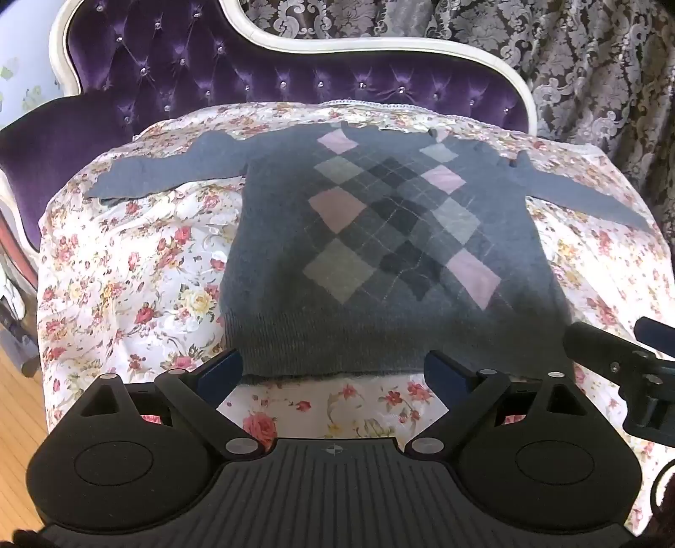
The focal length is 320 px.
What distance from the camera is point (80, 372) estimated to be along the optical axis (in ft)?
0.639

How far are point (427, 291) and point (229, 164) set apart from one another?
31.2 cm

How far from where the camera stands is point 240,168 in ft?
1.275

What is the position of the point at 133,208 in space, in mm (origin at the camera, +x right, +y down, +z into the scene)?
(-269, -98, 354)

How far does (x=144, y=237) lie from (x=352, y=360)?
26.9 cm

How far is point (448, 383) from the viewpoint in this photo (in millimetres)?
115

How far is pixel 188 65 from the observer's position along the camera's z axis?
1.785ft

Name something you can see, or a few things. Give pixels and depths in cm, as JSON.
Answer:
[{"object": "cloth", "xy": [127, 274], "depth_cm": 30.9}, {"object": "sweater", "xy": [380, 236], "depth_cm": 30.5}]

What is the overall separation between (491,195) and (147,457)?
432mm

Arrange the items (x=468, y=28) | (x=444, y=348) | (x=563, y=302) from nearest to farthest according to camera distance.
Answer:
(x=444, y=348), (x=563, y=302), (x=468, y=28)

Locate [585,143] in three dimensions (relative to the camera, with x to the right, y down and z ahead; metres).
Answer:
(0.709, -0.389, 0.603)

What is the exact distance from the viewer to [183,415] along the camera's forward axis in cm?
6.8

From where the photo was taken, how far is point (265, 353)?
8.38 inches

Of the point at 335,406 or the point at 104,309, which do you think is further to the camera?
the point at 104,309

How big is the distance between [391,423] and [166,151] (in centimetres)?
52.3

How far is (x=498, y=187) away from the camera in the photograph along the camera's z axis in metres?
0.387

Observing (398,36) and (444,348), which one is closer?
(444,348)

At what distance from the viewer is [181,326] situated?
23.5 cm
